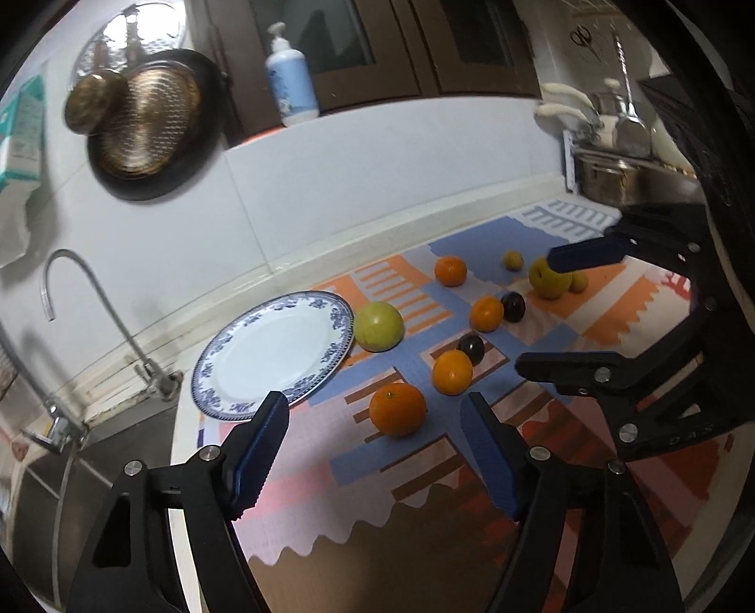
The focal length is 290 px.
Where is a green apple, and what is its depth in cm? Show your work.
Position in the image: (379, 327)
Edge pixels: (353, 327), (405, 327)
Span in the image = 405 - 353 = 52 px
Real span: about 5.0 cm
Distance = focal length * real span / span in the image = 290 * 5.0 / 52 = 27.9 cm
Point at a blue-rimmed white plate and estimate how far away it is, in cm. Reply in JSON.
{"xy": [274, 352], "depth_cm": 33.0}
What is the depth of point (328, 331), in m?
0.324
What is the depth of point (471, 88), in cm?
44.3
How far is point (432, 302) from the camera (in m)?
0.334
